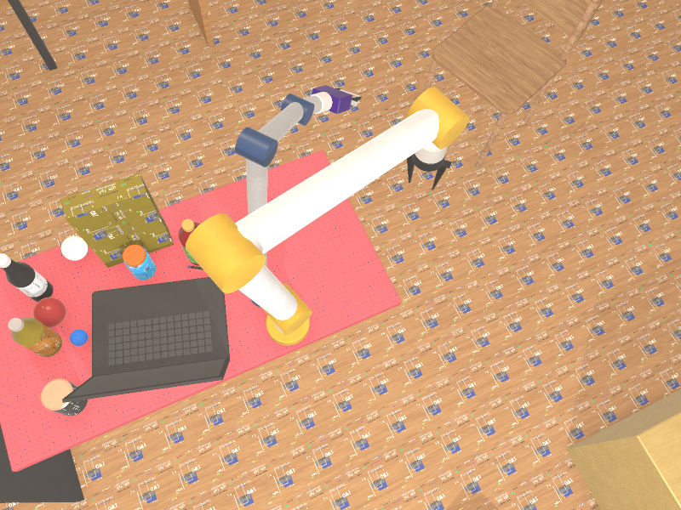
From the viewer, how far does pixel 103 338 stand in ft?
5.095

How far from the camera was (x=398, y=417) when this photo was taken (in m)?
2.379

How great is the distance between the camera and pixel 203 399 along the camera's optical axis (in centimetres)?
236.6

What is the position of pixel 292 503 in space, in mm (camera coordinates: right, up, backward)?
(-181, -935, -2239)

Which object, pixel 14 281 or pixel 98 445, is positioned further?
pixel 98 445

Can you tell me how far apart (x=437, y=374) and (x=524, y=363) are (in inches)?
14.66

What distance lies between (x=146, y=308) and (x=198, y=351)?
186 mm

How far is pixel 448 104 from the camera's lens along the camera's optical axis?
1.200 metres

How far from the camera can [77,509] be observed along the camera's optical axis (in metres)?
2.194

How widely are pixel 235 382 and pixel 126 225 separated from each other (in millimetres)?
1092

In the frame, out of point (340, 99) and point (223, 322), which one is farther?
point (223, 322)

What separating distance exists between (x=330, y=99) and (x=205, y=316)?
656 mm

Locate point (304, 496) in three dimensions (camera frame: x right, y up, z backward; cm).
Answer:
(-13.7, -91.4, -225.0)

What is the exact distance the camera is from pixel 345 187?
3.467 feet

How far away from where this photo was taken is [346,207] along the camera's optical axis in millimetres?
1748

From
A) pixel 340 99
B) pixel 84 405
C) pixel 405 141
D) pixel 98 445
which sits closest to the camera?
pixel 405 141

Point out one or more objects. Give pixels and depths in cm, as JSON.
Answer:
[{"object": "box", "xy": [117, 218], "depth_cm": 144.0}, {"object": "can", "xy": [56, 394], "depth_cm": 139.9}, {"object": "bottle", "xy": [25, 279], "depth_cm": 146.8}, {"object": "ball", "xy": [74, 248], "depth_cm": 159.0}]

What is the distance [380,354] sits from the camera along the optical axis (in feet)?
8.110
